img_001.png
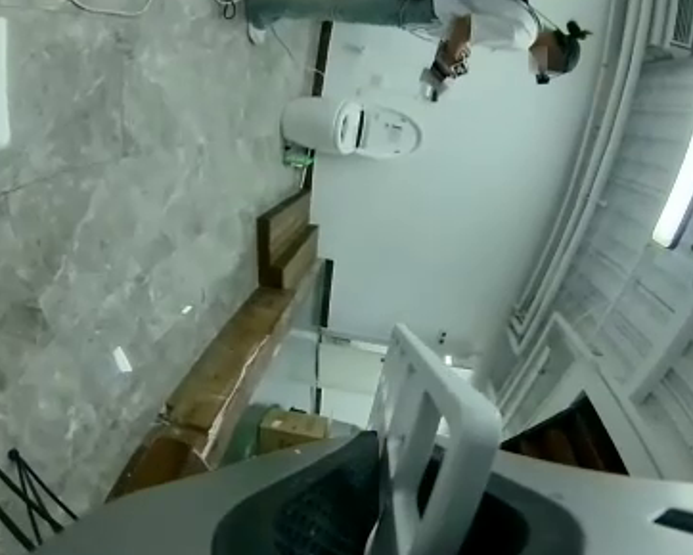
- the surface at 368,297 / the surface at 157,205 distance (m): 2.45
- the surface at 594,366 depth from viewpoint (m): 1.71
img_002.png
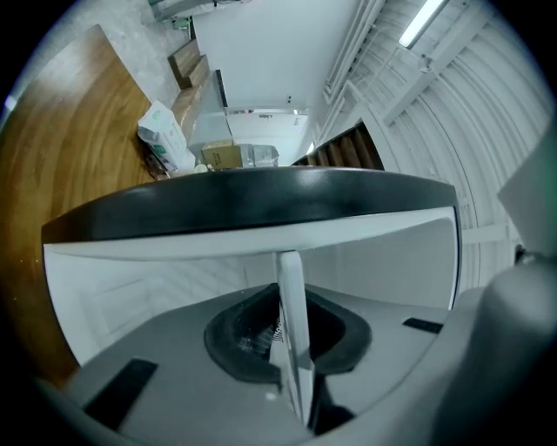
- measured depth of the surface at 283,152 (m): 4.22
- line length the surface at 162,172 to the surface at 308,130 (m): 4.12
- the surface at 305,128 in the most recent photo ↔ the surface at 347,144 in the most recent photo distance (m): 1.89
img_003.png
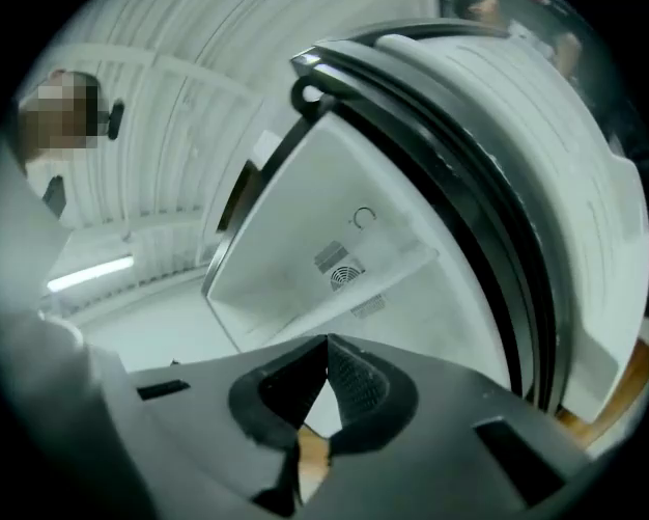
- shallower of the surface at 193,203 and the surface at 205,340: surface at 193,203
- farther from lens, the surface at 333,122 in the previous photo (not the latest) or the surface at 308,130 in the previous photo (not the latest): surface at 308,130 in the previous photo (not the latest)
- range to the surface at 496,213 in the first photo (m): 2.54
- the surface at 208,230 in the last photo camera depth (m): 2.06
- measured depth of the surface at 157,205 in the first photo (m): 0.99
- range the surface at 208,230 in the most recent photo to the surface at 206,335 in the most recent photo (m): 1.89
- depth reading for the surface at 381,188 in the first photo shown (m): 2.61
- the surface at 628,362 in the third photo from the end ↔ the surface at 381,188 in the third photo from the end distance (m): 2.58
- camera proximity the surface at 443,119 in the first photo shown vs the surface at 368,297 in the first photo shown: surface at 443,119 in the first photo shown
